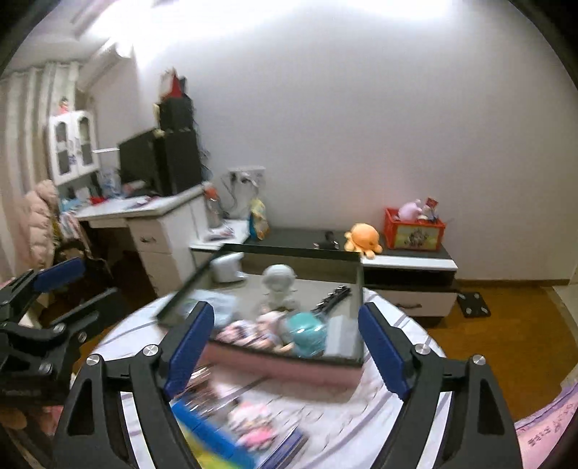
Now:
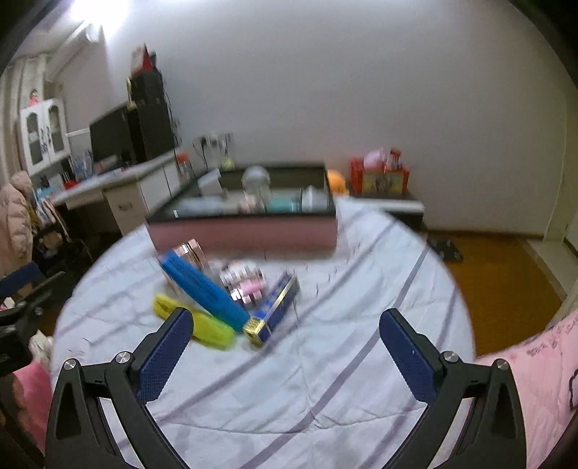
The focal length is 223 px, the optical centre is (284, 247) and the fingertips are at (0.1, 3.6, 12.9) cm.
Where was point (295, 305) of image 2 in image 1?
[301, 454]
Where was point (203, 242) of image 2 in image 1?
[216, 361]
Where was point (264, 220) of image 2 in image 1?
[281, 359]
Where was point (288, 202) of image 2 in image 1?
[311, 324]
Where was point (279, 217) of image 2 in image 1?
[297, 360]
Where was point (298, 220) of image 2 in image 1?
[317, 365]
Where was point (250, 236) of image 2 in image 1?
[266, 368]
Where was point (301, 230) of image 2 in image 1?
[320, 373]
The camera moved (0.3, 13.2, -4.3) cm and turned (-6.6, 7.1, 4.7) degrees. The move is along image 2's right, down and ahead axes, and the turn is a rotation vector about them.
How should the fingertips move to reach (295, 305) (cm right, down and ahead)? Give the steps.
In image 1: (301, 454)
Lens distortion: too large to triangulate
Estimated depth ≈ 21.4 cm
Right of the camera ≈ 1.0 cm
Down from the camera ≈ 5.8 cm
Offset = (right, down, depth) − fingertips = (1.0, 5.8, 21.4) − (0.1, 3.6, 12.9) = (0.9, 2.2, 8.5) cm
Between the fingers? no
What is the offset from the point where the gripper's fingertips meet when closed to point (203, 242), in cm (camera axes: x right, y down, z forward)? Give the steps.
In image 1: (216, 361)
Lens distortion: too large to triangulate
Estimated depth ≈ 29.6 cm
Right of the camera ≈ -11.3 cm
Down from the camera ≈ -0.6 cm
Offset = (right, down, depth) − fingertips = (-11.3, -0.6, 29.6) − (0.1, 3.6, 12.9) = (-11.4, -4.2, 16.7) cm
Between the fingers? no
